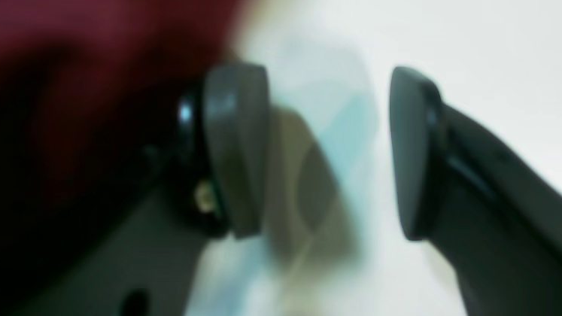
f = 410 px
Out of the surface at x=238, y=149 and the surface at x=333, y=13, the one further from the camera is the surface at x=333, y=13.
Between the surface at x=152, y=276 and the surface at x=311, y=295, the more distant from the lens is the surface at x=311, y=295.
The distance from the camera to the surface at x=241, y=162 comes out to 8.7 centimeters.
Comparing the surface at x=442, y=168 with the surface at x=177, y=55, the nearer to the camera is the surface at x=442, y=168.
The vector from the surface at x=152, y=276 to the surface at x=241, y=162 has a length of 2.6 centimeters.
